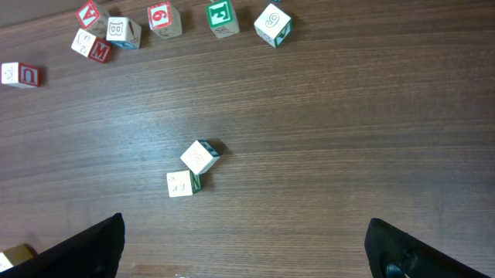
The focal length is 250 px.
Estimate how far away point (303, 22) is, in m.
0.30
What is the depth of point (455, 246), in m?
0.27
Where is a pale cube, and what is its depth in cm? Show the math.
Position in the image: (124, 29)
Edge pixels: (122, 48), (126, 17)
Apparent size = √((126 − 122)² + (48 − 17)²) = 31 px
True size ≈ 4.1 cm
Depth = focal length × true size / apparent size = 250 × 4.1 / 31 = 33.1 cm
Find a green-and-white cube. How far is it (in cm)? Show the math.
Position in the image: (182, 181)
Edge pixels: (168, 185), (199, 181)
Apparent size = √((199 − 168)² + (185 − 181)²) = 31 px
True size ≈ 3.7 cm
Depth = focal length × true size / apparent size = 250 × 3.7 / 31 = 29.8 cm
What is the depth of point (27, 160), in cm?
37.9
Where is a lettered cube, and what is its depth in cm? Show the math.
Position in the image: (220, 12)
Edge pixels: (208, 23), (235, 14)
Apparent size = √((235 − 208)² + (23 − 14)²) = 28 px
True size ≈ 3.3 cm
Depth = focal length × true size / apparent size = 250 × 3.3 / 28 = 29.5 cm
